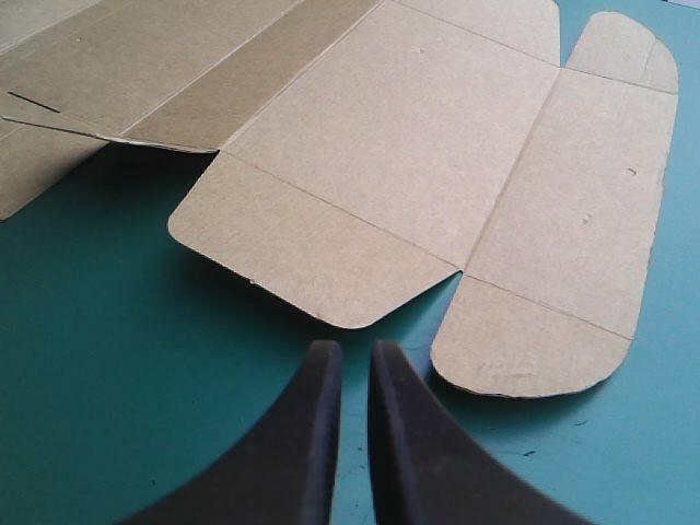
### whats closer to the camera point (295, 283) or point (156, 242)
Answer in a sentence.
Point (295, 283) is nearer.

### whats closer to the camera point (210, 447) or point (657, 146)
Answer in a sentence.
Point (210, 447) is nearer.

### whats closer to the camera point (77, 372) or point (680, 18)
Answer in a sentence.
Point (77, 372) is nearer.

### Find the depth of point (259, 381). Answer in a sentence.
The depth is 0.278 m.

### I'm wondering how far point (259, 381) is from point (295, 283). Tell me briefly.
Around 0.054 m, point to point.

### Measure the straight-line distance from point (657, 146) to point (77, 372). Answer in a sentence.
It comes to 0.425 m.

